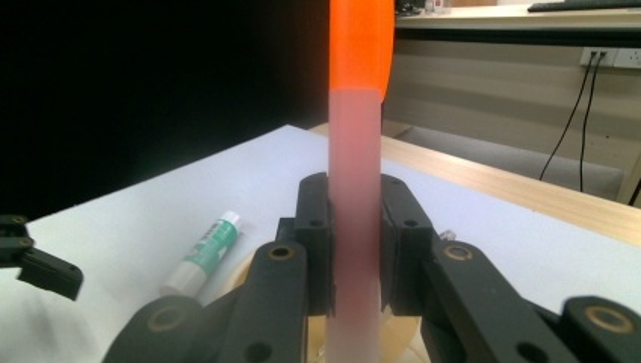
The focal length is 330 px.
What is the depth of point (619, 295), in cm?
22.9
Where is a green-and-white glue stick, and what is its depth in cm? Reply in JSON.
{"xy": [198, 263], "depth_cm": 26.1}
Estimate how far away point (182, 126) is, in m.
0.637
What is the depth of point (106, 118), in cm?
55.5
